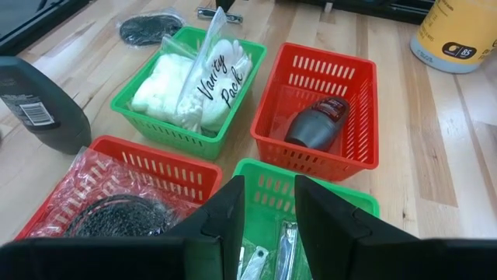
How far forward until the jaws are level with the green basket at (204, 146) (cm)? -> 12.4
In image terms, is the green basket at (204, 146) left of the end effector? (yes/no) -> yes
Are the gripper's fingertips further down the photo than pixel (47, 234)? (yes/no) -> no
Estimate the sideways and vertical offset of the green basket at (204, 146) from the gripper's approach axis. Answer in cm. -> left by 5.3 and down by 2.9
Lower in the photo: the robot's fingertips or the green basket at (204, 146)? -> the robot's fingertips
